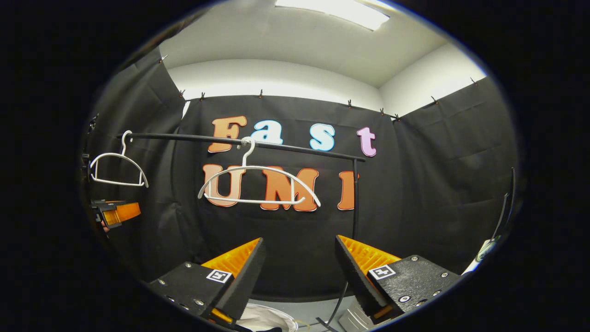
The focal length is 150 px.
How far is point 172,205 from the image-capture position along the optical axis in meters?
0.732

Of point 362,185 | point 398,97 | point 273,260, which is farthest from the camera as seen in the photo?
point 398,97

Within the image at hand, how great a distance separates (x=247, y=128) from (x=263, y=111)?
0.217 metres

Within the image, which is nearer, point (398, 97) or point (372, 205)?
point (372, 205)

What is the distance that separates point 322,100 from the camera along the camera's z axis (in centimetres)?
120.0

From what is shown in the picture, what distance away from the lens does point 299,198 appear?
95.4 cm

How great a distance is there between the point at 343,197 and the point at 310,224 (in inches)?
12.57

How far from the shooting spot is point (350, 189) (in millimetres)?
1025

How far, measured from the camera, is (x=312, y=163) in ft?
3.379

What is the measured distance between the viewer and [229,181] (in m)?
0.931

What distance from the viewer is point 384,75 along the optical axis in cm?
166.7

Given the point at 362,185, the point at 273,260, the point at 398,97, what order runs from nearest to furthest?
the point at 273,260 < the point at 362,185 < the point at 398,97

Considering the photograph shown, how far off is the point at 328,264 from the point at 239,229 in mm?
708

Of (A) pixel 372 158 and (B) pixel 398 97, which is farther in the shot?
(B) pixel 398 97

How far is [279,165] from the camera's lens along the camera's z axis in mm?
997

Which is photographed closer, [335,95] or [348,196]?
[348,196]

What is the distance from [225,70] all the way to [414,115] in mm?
2420

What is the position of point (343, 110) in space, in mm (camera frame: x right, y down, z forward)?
(430, -596, 1184)

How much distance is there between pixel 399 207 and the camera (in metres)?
1.053

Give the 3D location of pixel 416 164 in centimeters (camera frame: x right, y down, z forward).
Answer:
(110.0, -4.7, 100.7)

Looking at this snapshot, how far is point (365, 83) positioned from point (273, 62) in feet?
5.410

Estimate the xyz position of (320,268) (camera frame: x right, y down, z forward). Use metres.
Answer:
(0.179, 0.826, 0.849)

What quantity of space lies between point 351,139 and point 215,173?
3.504ft
